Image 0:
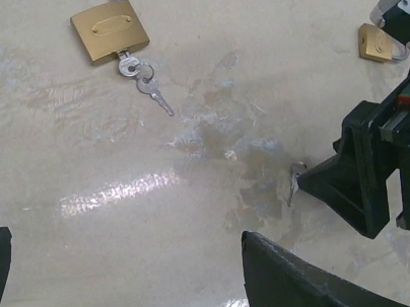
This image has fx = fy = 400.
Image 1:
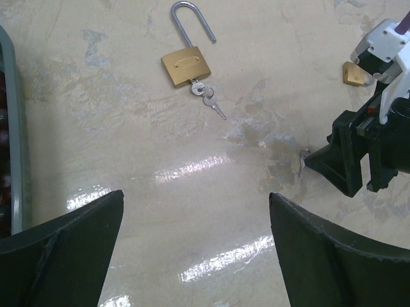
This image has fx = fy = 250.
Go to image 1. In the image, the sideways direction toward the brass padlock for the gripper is right.
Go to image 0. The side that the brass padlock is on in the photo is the right.
